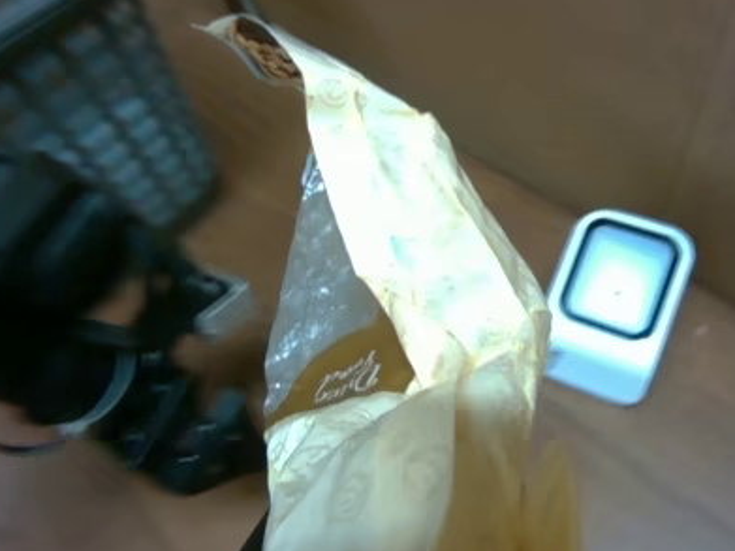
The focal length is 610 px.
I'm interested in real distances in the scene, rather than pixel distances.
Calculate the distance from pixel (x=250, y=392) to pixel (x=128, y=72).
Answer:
Around 28.4 cm.
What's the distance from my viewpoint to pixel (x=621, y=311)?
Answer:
That's 43.1 cm.
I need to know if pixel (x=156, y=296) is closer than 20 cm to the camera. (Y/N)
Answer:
N
